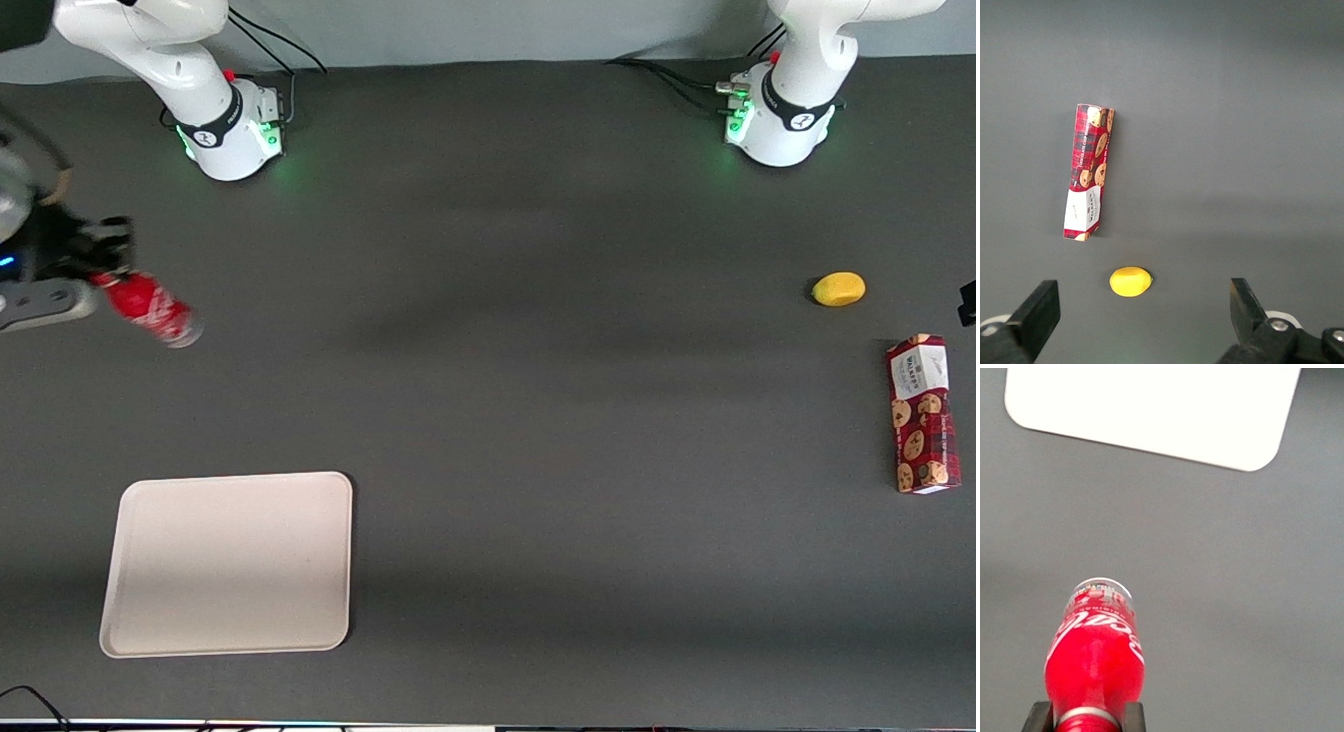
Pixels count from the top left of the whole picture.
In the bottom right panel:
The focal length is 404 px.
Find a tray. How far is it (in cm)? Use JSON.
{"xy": [1155, 393], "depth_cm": 53.1}
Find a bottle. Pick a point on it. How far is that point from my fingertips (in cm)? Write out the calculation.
Where the fingertips would meet: at (1082, 724), depth ≈ 15.5 cm
Bottle: at (1090, 660), depth ≈ 17.3 cm
Forward = object depth - fingertip depth = 17.3 - 15.5 = 1.8 cm
Right of the fingertips ≈ 0.3 cm
Down from the fingertips ≈ -2.1 cm
Straight-line distance = √(forward² + right² + down²) = √(1.8² + 0.3² + (-2.1)²) = 2.8 cm
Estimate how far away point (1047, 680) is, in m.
0.185
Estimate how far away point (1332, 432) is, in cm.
55.9
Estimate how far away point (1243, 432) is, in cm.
55.2
